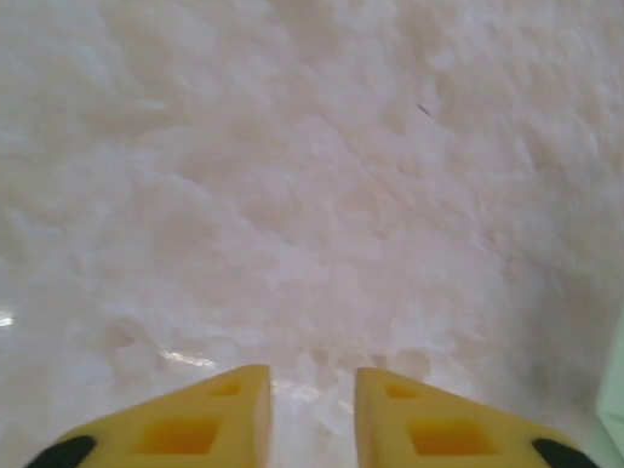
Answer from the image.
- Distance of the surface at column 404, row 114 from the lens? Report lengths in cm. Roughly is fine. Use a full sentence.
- Along the camera's viewing axis, the surface at column 404, row 114 is 29 cm out.
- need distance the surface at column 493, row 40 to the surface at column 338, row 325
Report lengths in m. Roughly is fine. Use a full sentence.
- Measured point to point, the surface at column 493, row 40 and the surface at column 338, row 325 are 0.24 m apart.
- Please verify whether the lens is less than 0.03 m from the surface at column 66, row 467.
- No
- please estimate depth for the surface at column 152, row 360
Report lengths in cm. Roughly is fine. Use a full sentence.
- The z-distance from the camera to the surface at column 152, row 360 is 21 cm.
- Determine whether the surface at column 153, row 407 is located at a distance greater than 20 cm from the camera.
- No
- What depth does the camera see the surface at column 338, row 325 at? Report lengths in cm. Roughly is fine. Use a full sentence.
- From the lens, the surface at column 338, row 325 is about 25 cm away.
